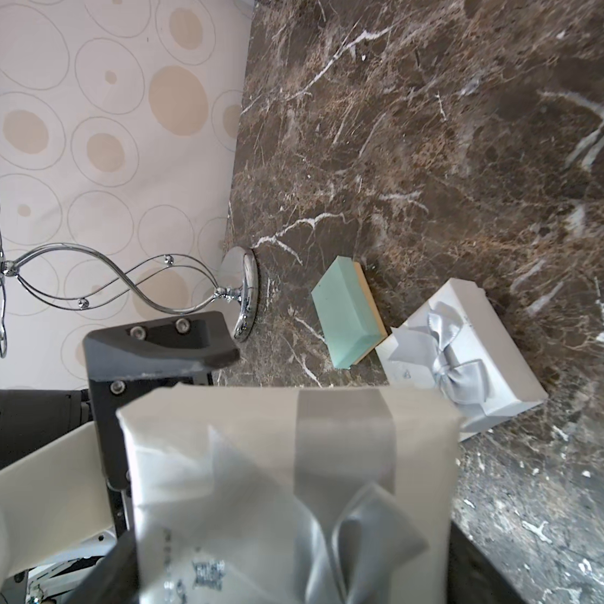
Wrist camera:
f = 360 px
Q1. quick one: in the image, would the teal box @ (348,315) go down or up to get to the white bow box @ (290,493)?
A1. down

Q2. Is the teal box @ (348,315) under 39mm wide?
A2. no

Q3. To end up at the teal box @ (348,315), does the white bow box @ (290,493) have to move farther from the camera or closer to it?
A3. farther

